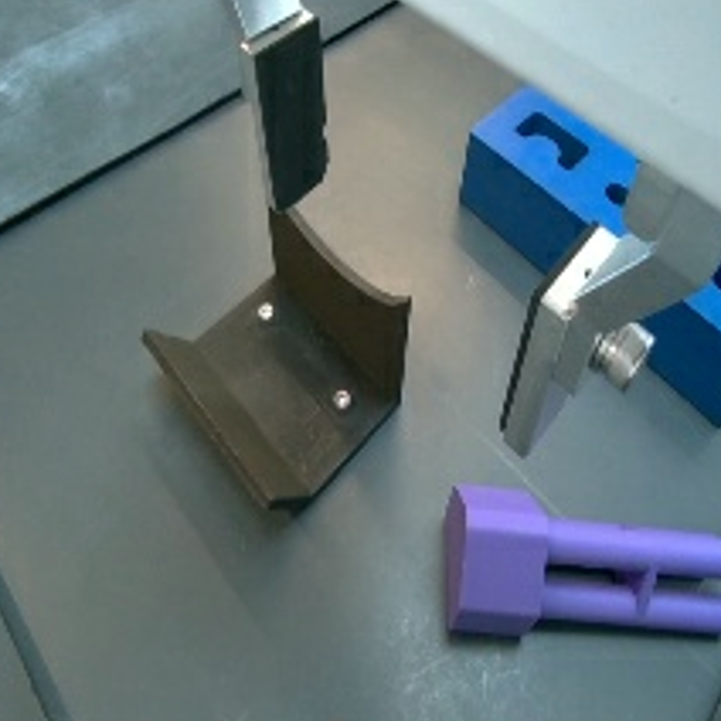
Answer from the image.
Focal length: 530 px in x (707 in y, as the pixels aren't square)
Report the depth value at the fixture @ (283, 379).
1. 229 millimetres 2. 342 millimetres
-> 2.
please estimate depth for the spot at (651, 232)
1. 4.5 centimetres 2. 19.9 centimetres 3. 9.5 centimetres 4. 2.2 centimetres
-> 3.
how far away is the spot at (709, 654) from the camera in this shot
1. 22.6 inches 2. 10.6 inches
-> 2.
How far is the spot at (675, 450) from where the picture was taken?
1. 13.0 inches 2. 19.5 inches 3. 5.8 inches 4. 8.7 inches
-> 1.
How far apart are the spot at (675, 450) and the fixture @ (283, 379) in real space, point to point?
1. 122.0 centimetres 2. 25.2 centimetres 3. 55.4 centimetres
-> 2.
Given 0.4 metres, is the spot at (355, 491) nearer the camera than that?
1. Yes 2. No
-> 1.
